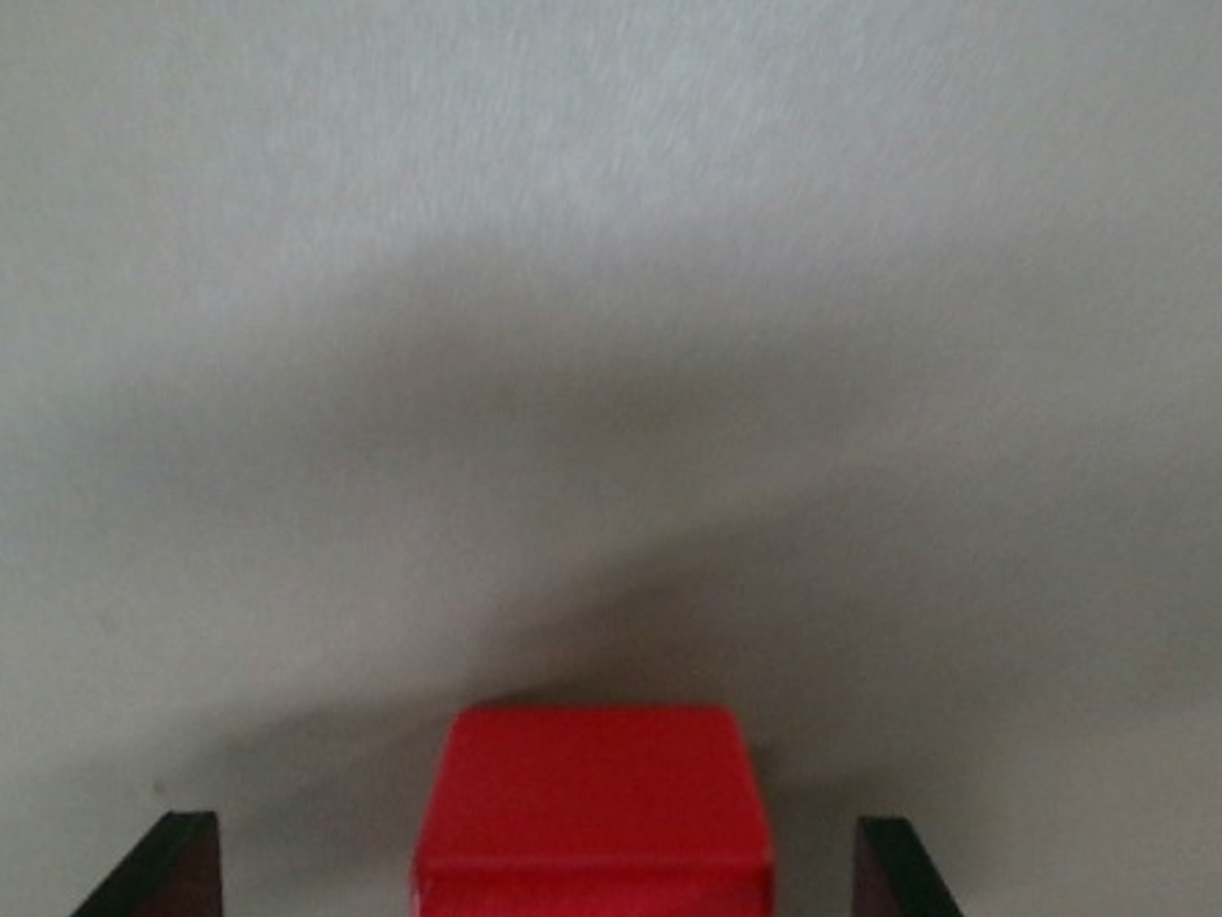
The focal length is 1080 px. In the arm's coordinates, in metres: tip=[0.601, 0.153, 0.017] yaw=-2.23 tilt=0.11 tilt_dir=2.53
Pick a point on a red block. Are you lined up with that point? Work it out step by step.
Red block: at (592, 896)
Going straight down, the gripper lands at: (541, 841)
Error right in the picture ≈ 0.008 m
Error up in the picture ≈ 0.009 m (measured in the arm's xy plane; from this camera angle, the point appears below the landing spot)
Picture right, in the arm's axes = (cos(yaw), sin(yaw)) = (cos(-2.23), sin(-2.23)) = (-0.612, -0.790)
Picture up, in the arm's axes = (-sin(yaw), cos(yaw)) = (0.790, -0.612)
Move = error right × picture right + error up × picture up = 0.008 × (-0.612, -0.790) + 0.009 × (0.790, -0.612) = (0.002, -0.012) m
New position = tip + move = (0.601, 0.153) + (0.002, -0.012) = (0.603, 0.141) m
Length of the move = √(0.002² + (-0.012)²) = 0.012 m
Lined up (within 0.02 m)? 0.012 < 0.02, so yes
